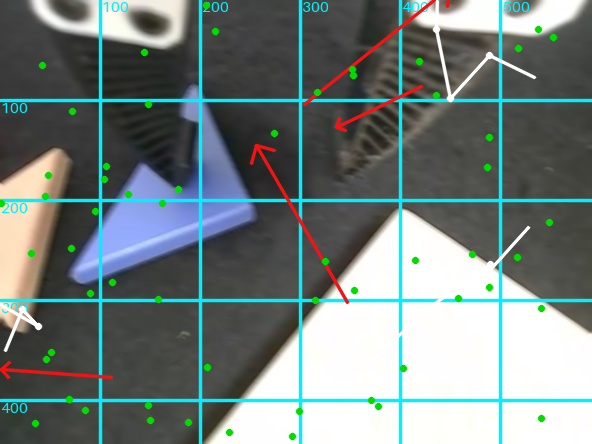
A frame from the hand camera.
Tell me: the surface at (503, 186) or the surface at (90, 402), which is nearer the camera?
surface at (90, 402)

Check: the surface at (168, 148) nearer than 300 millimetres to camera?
Yes

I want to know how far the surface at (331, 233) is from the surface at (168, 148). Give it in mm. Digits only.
46

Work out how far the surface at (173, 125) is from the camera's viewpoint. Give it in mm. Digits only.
102

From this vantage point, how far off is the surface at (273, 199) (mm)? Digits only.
120

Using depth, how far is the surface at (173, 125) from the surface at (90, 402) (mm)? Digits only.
63

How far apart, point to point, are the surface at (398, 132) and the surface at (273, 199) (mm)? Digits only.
37

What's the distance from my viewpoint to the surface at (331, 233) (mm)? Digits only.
116

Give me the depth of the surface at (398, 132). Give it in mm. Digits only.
105

